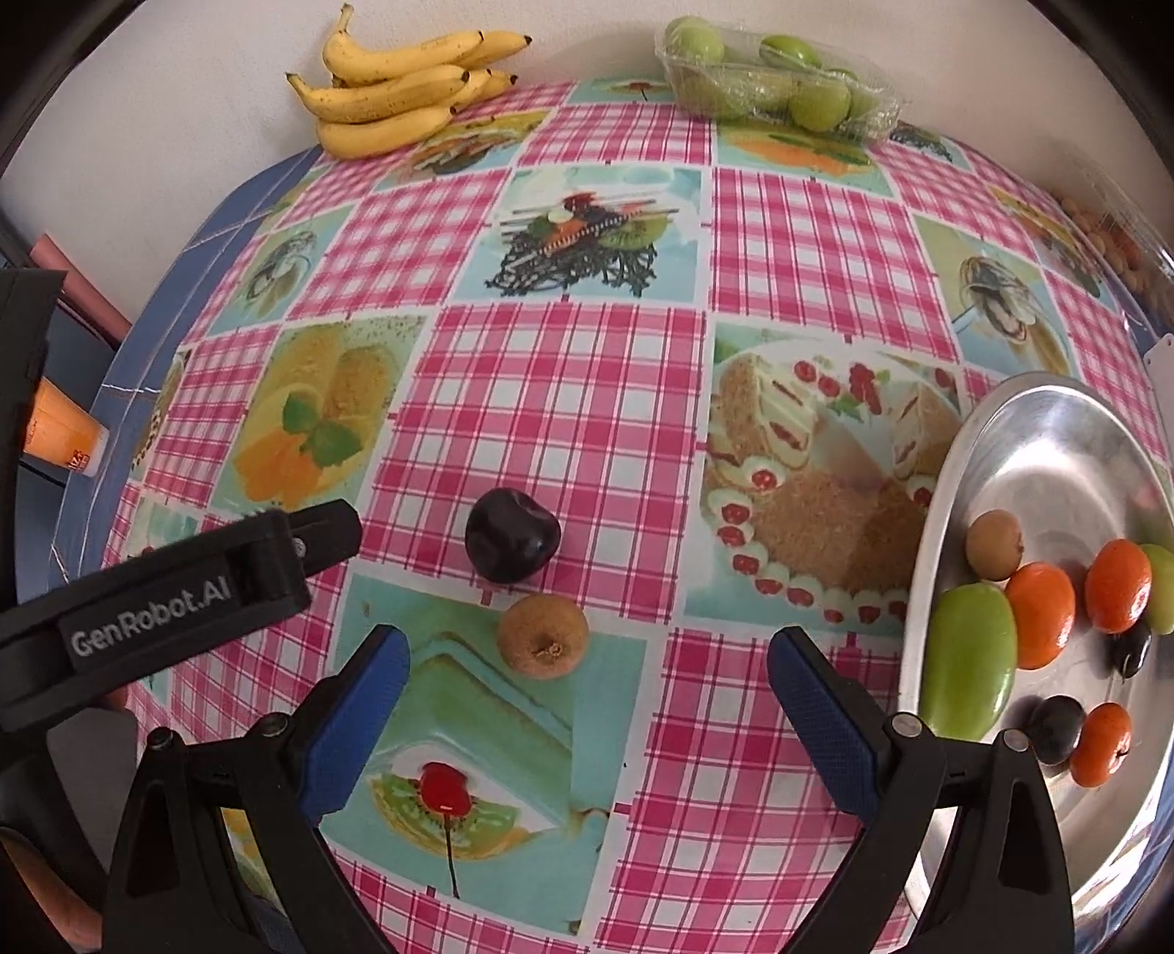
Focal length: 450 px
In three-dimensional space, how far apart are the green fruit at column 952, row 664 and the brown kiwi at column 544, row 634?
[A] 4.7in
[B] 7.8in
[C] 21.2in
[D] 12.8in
A
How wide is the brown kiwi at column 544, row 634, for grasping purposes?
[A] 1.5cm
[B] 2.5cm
B
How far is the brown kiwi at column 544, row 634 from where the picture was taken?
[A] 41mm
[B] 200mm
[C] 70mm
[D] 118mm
D
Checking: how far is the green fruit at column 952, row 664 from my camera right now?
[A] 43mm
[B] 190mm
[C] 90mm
C
